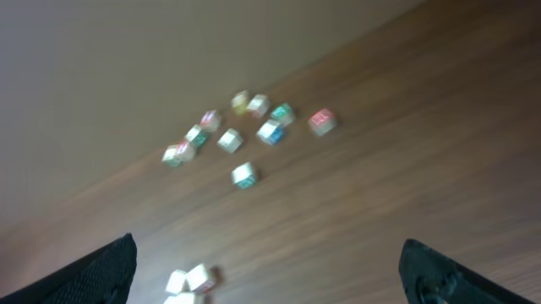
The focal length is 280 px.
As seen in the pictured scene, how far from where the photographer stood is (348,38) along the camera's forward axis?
629 millimetres

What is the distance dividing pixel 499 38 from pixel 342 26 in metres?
0.29

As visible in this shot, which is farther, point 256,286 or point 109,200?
point 109,200

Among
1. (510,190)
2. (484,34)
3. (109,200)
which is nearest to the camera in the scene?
(510,190)

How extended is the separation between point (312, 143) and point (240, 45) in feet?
0.84

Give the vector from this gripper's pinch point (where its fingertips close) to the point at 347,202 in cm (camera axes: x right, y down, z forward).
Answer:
(12.7, 4.7, 34.3)

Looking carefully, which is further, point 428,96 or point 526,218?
point 428,96

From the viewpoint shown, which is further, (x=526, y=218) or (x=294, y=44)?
(x=294, y=44)

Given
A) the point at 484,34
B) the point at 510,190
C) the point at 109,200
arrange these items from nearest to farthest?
the point at 510,190 → the point at 484,34 → the point at 109,200

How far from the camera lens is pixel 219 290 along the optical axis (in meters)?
0.44

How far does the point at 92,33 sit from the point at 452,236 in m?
0.65

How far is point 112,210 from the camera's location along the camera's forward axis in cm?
64.2

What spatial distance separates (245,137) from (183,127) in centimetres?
18.3

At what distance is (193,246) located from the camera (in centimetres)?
50.4

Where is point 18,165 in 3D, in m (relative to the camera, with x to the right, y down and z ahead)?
(-0.583, 0.034, 0.634)

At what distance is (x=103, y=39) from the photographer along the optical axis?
490 millimetres

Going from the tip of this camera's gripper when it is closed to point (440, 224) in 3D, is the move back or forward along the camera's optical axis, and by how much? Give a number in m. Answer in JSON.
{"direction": "forward", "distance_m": 0.276}

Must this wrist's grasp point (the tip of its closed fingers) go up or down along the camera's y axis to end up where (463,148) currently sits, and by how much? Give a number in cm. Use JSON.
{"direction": "up", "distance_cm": 4.0}

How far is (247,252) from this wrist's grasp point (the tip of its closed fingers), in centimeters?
39.0

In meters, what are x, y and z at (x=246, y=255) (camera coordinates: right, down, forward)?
(-0.036, 0.173, 0.455)

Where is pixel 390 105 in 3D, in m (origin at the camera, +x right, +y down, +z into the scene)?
(0.227, -0.084, 0.504)

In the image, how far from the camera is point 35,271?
2.082 feet

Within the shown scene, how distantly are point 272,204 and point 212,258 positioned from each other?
0.14 metres

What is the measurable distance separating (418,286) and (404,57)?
0.57 m

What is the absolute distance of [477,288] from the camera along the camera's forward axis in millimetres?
62

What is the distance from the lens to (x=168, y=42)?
0.53 metres

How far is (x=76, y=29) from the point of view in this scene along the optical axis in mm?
465
